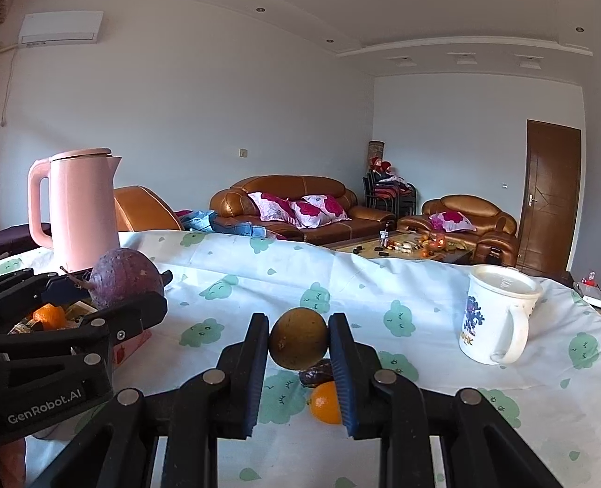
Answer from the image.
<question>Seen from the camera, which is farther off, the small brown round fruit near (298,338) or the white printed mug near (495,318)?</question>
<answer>The white printed mug</answer>
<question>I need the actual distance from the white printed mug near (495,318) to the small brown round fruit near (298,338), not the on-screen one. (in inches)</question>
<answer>9.9 in</answer>
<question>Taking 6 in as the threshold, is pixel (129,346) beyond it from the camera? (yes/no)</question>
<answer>Yes</answer>
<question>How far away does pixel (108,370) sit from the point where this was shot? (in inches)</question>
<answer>3.4 in</answer>
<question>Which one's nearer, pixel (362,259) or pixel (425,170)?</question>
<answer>Pixel (362,259)</answer>
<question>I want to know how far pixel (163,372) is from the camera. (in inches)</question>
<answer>9.1 in</answer>
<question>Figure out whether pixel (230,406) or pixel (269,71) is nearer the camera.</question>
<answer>Pixel (230,406)</answer>
